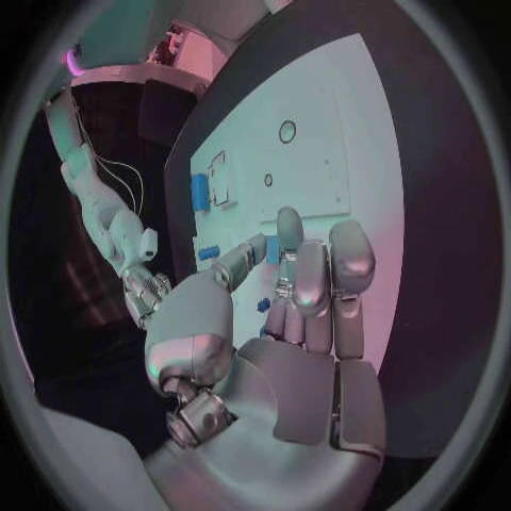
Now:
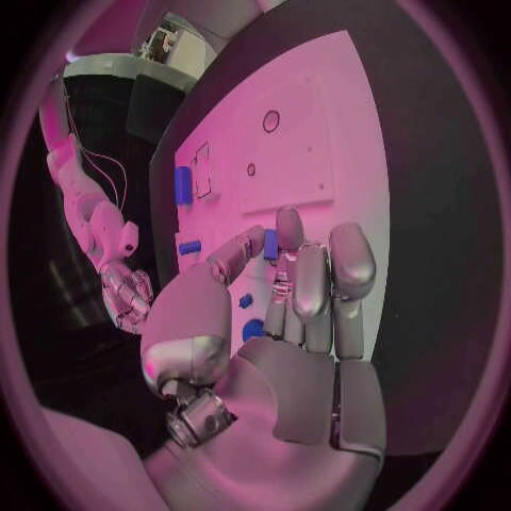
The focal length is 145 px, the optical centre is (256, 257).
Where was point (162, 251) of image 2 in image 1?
[179, 255]
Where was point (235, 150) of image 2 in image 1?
[252, 160]
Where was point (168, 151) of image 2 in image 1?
[183, 158]
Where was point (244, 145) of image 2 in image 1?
[260, 155]
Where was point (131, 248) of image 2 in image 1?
[151, 254]
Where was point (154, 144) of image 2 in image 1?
[168, 148]
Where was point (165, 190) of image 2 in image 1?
[181, 195]
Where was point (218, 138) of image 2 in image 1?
[234, 147]
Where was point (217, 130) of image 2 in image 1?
[232, 138]
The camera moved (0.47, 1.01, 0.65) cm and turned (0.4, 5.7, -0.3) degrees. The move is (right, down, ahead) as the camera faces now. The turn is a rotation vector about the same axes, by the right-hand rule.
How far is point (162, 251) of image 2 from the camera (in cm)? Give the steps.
In image 1: (179, 255)
Lens distortion: too large to triangulate
Depth ≈ 41.1 cm
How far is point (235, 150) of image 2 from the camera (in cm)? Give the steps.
In image 1: (252, 160)
Lens distortion: too large to triangulate
Depth ≈ 17.0 cm
